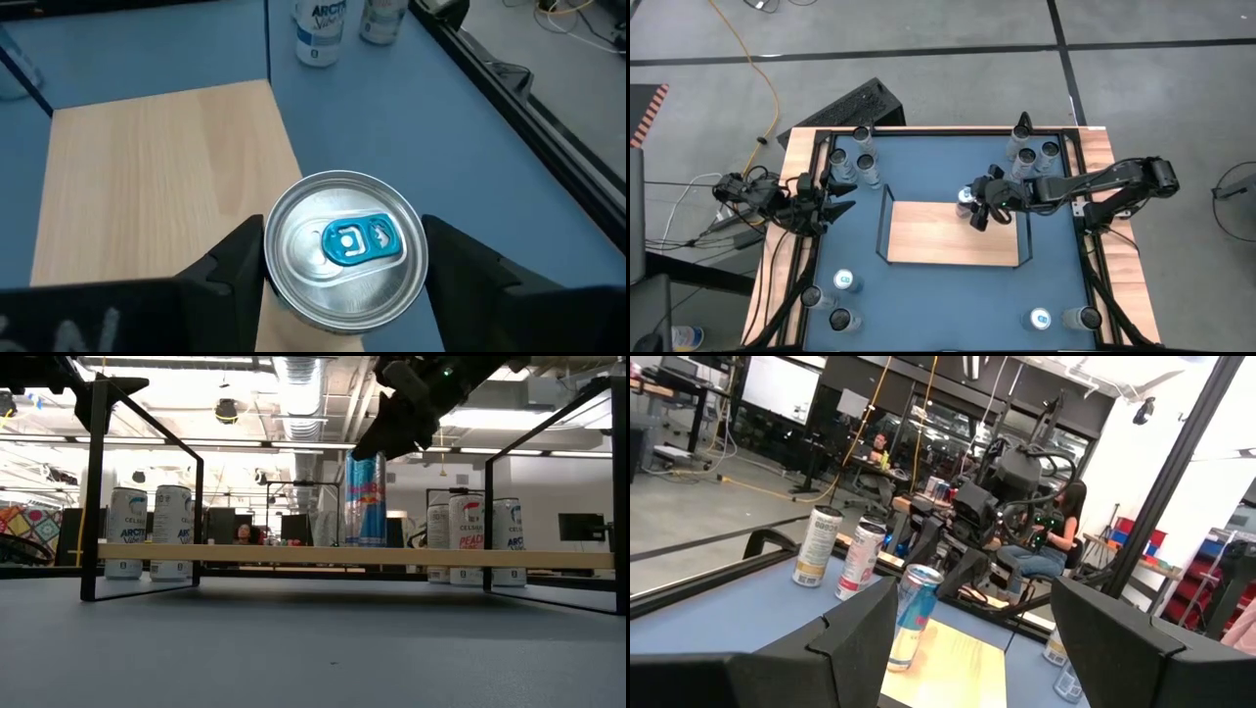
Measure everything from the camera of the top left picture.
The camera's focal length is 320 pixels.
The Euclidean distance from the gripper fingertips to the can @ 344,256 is 0.016 m.
